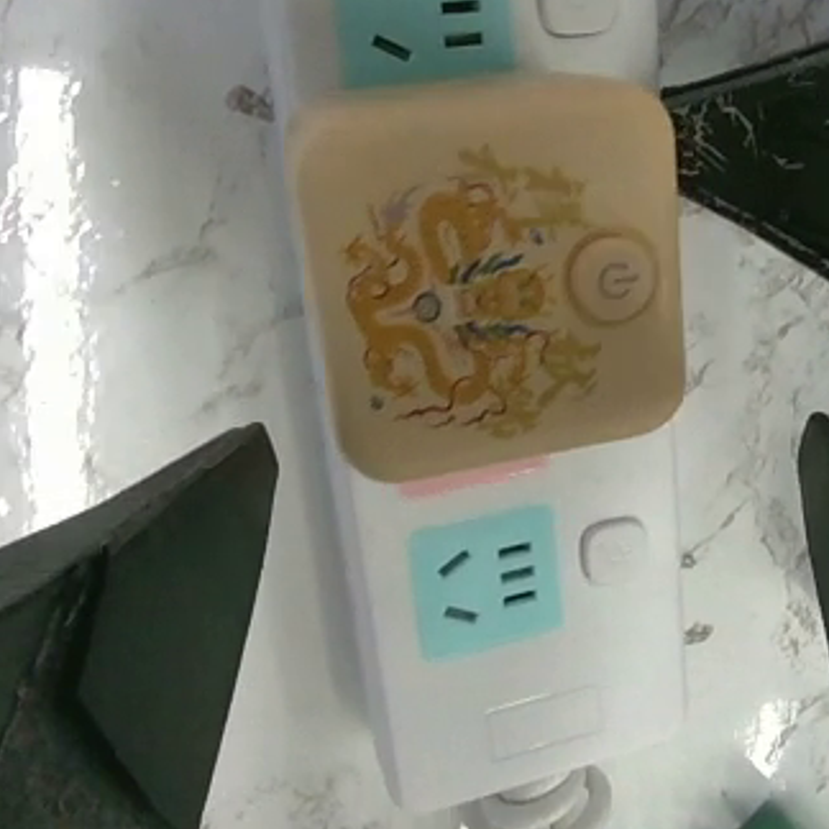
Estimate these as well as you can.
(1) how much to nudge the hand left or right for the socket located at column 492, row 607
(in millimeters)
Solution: Left by 10 mm.
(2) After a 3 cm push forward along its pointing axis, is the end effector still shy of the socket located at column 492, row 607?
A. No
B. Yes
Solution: A
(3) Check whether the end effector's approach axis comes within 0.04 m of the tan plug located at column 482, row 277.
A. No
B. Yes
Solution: B
